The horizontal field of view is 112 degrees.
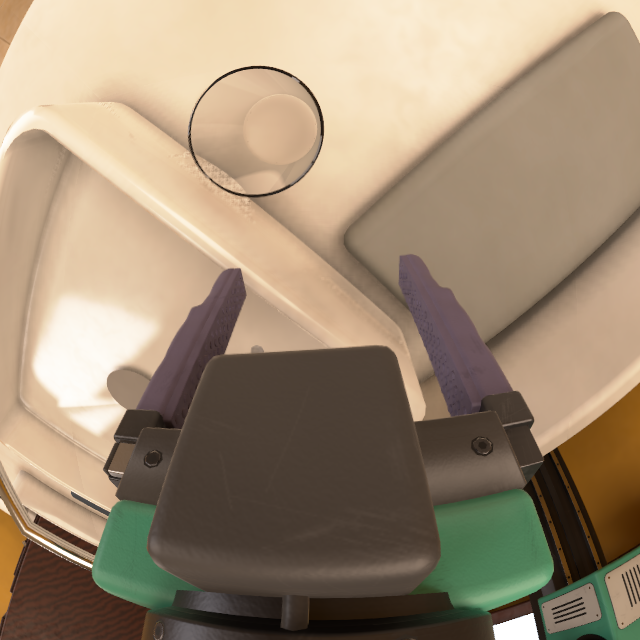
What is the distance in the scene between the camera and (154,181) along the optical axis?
0.186 meters

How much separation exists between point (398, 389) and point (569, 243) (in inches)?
14.38

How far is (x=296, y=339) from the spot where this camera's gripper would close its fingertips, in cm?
21.0

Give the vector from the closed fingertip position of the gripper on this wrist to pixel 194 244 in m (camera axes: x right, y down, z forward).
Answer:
(-0.083, -0.026, 0.033)

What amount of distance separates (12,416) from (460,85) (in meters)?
0.893

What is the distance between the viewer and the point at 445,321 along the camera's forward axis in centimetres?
10.8

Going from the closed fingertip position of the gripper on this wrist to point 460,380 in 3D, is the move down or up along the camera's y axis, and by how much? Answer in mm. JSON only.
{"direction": "down", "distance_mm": 40}

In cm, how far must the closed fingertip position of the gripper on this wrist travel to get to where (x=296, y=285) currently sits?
7.6

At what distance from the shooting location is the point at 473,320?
335mm

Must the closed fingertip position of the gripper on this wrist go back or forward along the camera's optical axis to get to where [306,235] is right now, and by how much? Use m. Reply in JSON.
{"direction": "forward", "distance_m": 0.154}

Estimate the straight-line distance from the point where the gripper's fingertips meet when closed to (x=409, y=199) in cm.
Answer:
15.0

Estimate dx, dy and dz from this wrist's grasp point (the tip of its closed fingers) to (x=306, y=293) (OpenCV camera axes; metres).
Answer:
(-0.010, 0.003, 0.077)

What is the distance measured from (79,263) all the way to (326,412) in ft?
1.319

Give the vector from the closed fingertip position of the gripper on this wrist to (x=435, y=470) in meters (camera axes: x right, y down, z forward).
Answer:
(0.021, 0.051, -0.114)

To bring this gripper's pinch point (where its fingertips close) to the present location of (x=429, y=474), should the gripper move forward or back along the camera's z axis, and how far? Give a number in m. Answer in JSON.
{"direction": "back", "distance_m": 0.115}

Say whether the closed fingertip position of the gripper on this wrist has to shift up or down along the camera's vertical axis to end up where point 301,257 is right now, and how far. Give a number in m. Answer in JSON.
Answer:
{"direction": "up", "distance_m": 0.032}

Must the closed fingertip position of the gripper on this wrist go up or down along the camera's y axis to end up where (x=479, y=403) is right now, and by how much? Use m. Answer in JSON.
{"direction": "down", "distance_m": 0.045}

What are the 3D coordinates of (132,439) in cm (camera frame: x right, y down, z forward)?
(-4.9, 3.1, 7.2)

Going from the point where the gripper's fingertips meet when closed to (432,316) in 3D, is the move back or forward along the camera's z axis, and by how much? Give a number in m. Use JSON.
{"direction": "back", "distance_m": 0.055}

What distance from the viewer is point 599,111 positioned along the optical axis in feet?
0.637
